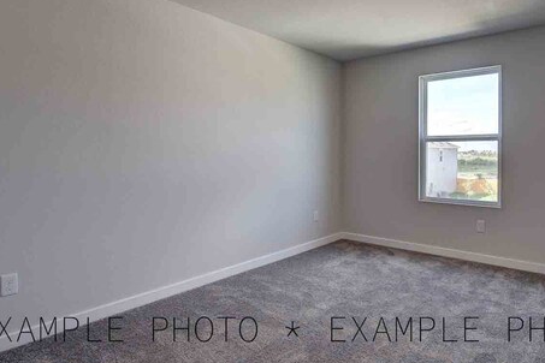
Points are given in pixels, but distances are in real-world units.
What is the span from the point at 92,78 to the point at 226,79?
1.22m

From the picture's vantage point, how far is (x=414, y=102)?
176 inches

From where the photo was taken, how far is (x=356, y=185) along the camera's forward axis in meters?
5.06

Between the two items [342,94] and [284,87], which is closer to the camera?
[284,87]

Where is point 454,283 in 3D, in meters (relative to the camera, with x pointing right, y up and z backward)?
(1.58, -0.87, -3.46)

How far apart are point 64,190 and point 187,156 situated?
0.97m

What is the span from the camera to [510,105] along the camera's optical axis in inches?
149

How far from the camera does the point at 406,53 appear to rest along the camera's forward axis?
14.7 ft

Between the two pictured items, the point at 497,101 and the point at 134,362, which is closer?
the point at 134,362

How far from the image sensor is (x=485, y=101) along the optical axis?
158 inches

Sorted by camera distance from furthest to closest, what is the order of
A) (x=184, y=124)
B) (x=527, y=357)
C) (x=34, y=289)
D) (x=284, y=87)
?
(x=284, y=87)
(x=184, y=124)
(x=34, y=289)
(x=527, y=357)

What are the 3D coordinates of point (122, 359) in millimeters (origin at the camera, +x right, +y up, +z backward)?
(-817, -972, -2345)

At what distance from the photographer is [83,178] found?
2.78 m

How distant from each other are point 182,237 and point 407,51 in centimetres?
319

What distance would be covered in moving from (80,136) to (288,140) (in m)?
2.19

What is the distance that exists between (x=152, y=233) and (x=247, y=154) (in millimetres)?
1190

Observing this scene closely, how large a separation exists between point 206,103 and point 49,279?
1.73 meters

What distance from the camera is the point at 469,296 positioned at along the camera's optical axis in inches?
124

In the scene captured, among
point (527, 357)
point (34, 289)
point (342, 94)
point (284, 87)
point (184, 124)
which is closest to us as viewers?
point (527, 357)

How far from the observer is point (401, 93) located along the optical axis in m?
4.56

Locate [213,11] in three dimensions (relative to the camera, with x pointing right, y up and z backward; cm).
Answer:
(-50, 144, -335)

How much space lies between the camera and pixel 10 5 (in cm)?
240
